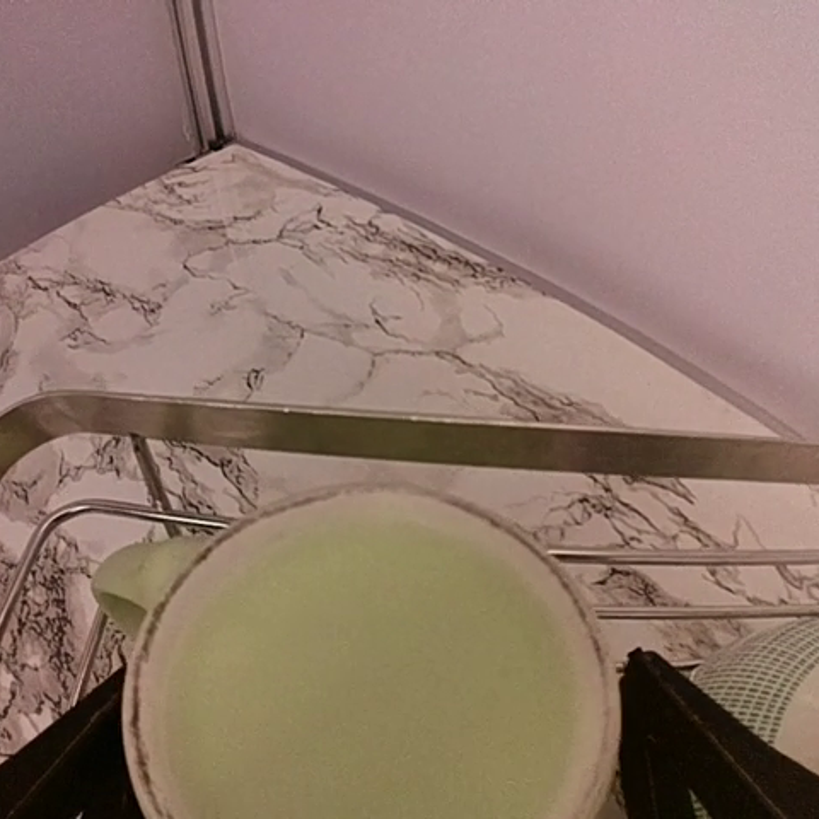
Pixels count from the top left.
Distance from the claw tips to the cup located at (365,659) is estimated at four centimetres.
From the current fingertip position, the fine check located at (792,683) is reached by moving ten centimetres to the right, two centimetres down and zero centimetres forward.
